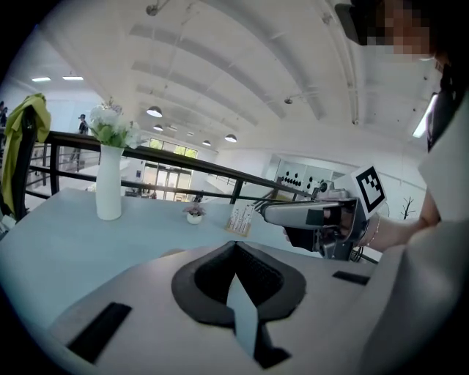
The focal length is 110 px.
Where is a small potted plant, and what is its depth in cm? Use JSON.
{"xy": [196, 212], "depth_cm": 40.6}
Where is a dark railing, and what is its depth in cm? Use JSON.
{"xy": [173, 158], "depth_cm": 60.1}
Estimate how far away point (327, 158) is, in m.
2.855
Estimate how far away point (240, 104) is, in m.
3.618
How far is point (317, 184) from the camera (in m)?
4.204
